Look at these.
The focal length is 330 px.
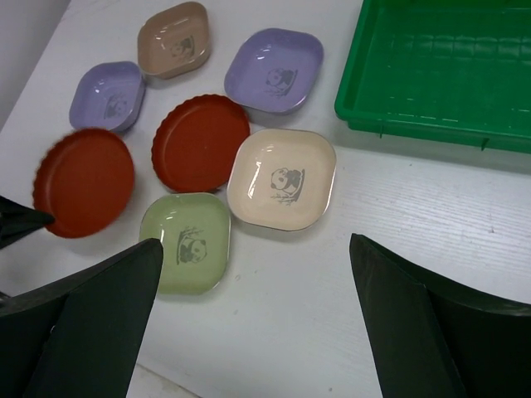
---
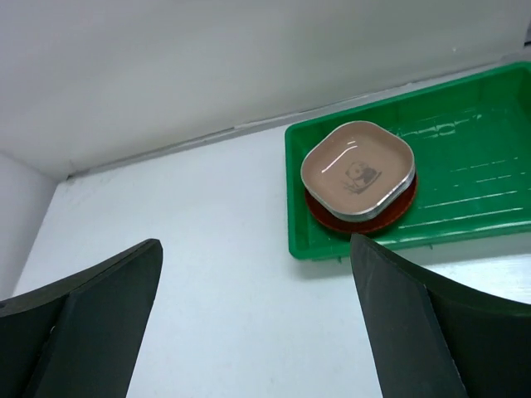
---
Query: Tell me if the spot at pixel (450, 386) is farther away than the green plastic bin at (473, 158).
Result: No.
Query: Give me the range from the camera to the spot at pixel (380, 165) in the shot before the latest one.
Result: About 443 mm.
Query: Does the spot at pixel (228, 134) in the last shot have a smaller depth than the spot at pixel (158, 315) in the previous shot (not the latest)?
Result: No.
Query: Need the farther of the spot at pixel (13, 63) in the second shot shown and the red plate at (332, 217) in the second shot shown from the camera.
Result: The spot at pixel (13, 63) in the second shot shown.
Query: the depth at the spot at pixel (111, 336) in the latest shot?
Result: About 101 mm.
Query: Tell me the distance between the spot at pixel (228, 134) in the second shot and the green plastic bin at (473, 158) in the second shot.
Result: About 462 mm.
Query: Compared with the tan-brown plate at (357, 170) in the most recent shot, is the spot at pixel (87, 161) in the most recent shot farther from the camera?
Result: Yes.
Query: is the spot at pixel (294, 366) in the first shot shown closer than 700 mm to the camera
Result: Yes.
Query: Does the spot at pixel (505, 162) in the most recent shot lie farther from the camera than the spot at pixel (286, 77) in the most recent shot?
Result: No.
